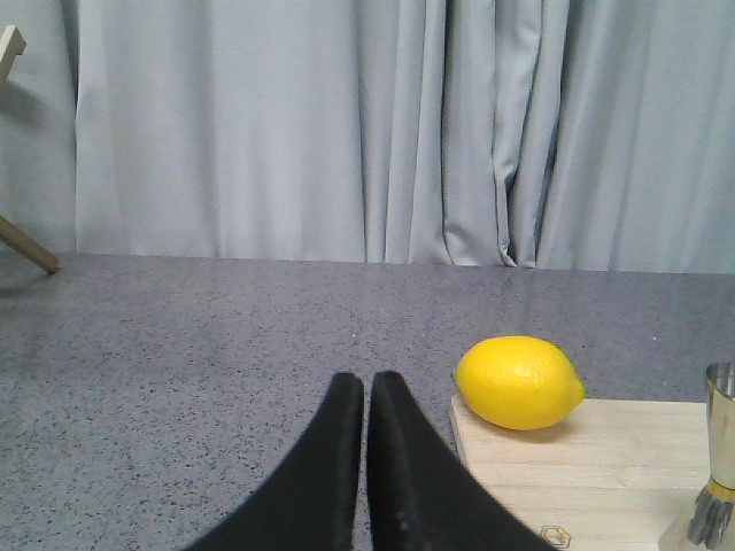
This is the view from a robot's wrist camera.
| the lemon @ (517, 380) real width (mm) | 78 |
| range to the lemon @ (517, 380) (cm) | 39.1 |
